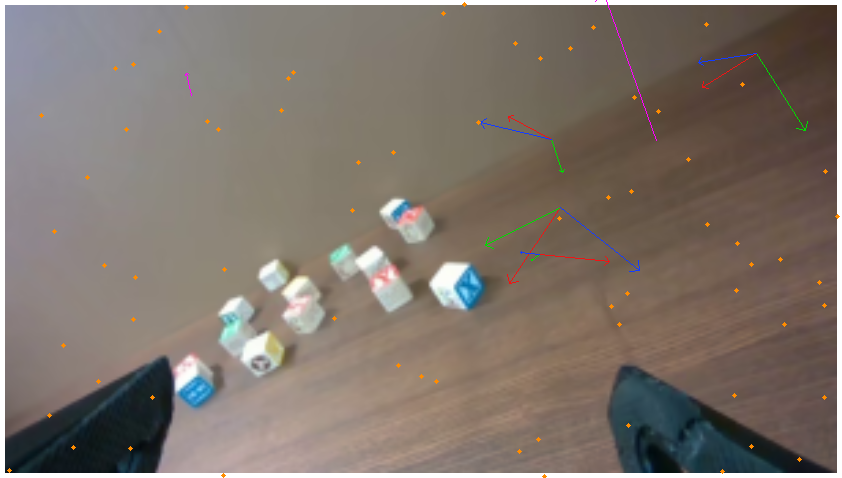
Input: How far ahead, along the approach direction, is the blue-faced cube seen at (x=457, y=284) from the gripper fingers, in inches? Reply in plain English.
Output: To be level with the blue-faced cube seen at (x=457, y=284), the gripper must still advance 10.2 inches.
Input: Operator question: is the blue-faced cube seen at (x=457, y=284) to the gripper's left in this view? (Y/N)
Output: N
